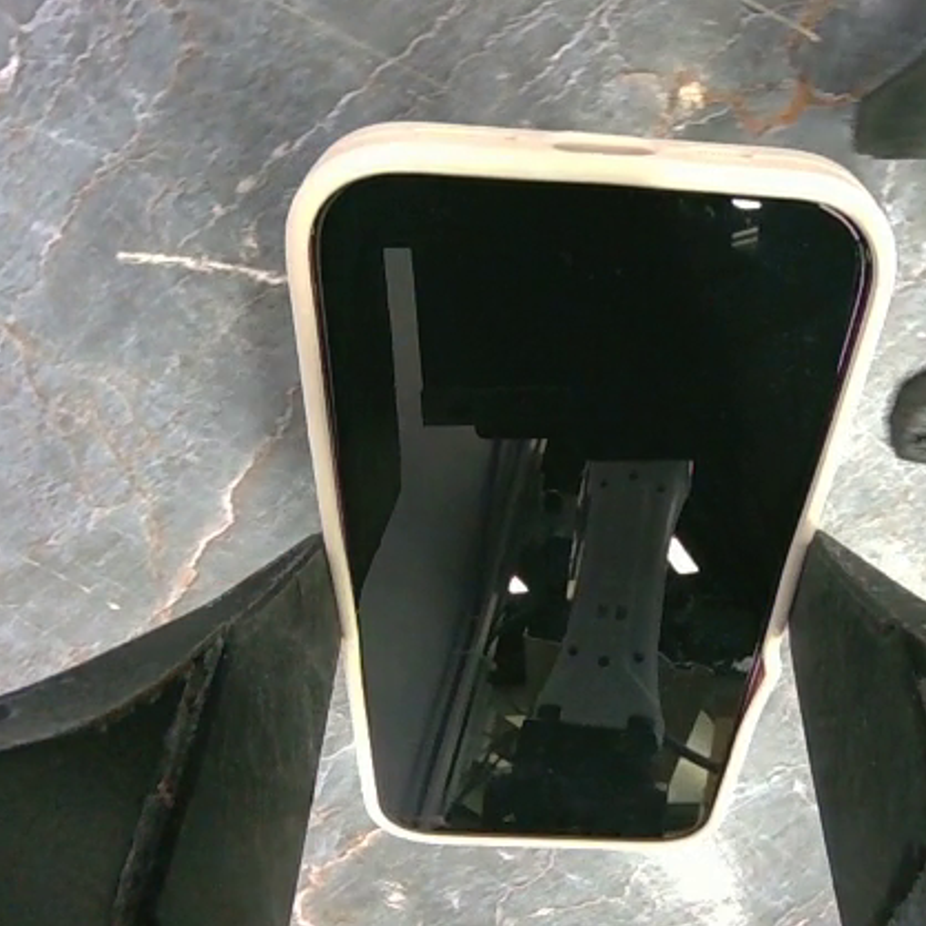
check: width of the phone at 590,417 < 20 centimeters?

yes

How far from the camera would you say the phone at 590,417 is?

I'd say 12.3 centimeters.

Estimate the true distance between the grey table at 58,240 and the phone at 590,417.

About 11.4 centimeters.

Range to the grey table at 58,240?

Roughly 16.3 centimeters.

